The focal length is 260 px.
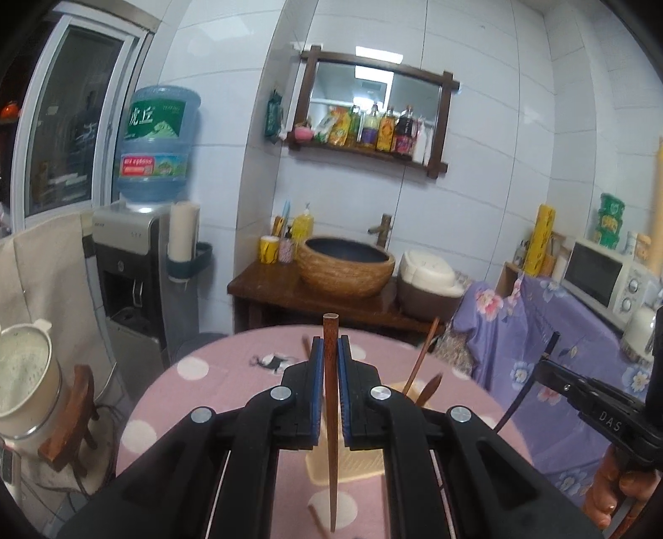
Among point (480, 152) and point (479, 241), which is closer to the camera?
point (480, 152)

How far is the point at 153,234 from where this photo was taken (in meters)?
0.604

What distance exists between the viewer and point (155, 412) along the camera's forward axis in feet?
1.052

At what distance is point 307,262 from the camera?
89.9 centimetres

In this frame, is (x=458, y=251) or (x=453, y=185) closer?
(x=453, y=185)

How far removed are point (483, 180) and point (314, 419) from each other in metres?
1.380

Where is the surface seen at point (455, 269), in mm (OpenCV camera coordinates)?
(658, -3, 1256)

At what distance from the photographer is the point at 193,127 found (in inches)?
26.56

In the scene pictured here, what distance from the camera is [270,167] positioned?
1.050 meters

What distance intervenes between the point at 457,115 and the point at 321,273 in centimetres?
102.7

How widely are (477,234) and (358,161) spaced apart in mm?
713

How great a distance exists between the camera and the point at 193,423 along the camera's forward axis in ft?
0.173

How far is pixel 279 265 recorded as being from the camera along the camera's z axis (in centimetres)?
111.4

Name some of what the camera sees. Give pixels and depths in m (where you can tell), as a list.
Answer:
- pink polka-dot table [204, 395]: 0.399 m
- brown wooden chopstick [330, 437]

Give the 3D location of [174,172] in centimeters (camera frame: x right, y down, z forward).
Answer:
(-49.4, -31.1, 66.2)

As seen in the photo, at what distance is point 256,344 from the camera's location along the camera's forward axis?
58.2cm

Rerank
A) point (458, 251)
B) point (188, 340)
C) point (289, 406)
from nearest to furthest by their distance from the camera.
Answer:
point (289, 406)
point (188, 340)
point (458, 251)

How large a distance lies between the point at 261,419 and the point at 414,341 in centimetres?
93.0
